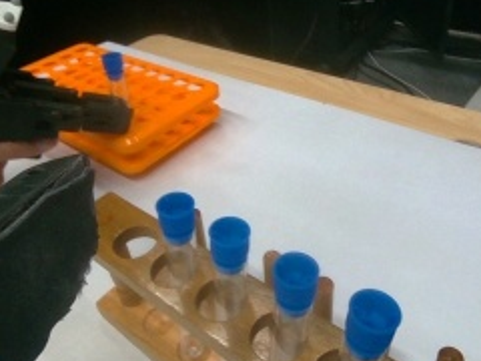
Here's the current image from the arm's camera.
Operator: If a push sent the blue-capped tube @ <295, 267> sliding toward the blue cap @ <373, 321>, which direction would it head from the camera's viewpoint, right or left?
Robot: right
Operator: Which would be the incorrect pick if the instruction was 'take the one on the right in this view', the blue cap @ <373, 321> or the blue-capped tube?
Robot: the blue-capped tube
